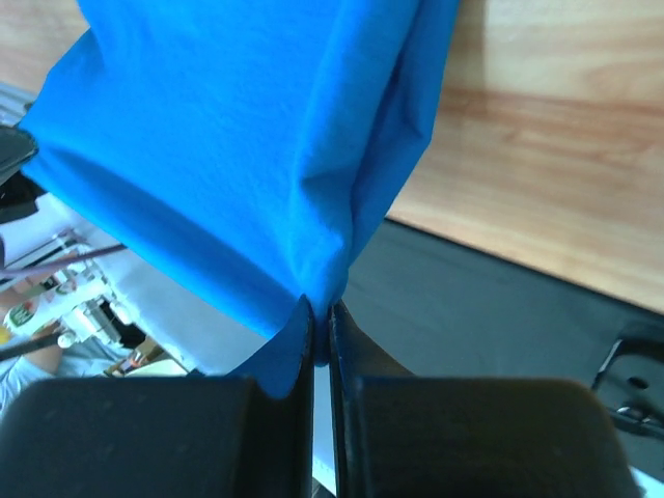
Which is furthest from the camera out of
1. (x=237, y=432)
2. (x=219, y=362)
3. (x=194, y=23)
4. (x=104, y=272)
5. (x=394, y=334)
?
(x=104, y=272)

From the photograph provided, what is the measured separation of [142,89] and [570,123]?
20.4 centimetres

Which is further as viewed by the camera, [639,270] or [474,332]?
[474,332]

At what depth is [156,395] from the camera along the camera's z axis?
32 millimetres

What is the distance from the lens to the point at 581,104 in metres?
0.118

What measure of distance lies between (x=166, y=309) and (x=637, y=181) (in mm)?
649

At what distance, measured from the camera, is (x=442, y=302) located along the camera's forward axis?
20.7 cm

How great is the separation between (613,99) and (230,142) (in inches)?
5.81

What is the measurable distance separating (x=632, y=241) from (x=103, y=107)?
260 millimetres

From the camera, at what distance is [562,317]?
0.539 feet

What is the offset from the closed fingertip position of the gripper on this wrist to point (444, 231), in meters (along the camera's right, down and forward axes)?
(0.054, -0.027, 0.033)

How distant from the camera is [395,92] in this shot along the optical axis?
5.51 inches

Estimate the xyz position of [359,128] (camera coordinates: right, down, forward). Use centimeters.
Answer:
(1.0, -3.9, 13.1)

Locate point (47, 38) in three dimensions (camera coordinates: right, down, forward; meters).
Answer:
(-0.242, -0.180, 0.342)

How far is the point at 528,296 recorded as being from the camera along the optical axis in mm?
170

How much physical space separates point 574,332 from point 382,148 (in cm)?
11.0

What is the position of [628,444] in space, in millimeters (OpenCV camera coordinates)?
(131, 86, 173)

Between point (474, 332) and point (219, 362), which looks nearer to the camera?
point (474, 332)

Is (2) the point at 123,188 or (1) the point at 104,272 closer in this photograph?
(2) the point at 123,188

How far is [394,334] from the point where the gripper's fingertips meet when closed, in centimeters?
11.5

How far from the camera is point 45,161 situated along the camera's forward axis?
0.244m

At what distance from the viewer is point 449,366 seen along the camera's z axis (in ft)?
0.761

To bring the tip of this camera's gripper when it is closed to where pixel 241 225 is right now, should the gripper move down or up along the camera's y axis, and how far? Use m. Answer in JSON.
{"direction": "up", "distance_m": 0.030}

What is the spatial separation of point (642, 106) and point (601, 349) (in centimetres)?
9.8

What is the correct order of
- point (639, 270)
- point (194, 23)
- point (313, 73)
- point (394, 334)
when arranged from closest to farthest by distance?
point (639, 270)
point (313, 73)
point (194, 23)
point (394, 334)

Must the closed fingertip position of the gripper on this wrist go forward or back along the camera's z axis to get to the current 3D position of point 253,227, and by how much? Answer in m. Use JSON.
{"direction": "forward", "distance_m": 0.033}

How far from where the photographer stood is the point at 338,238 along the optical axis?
129 millimetres
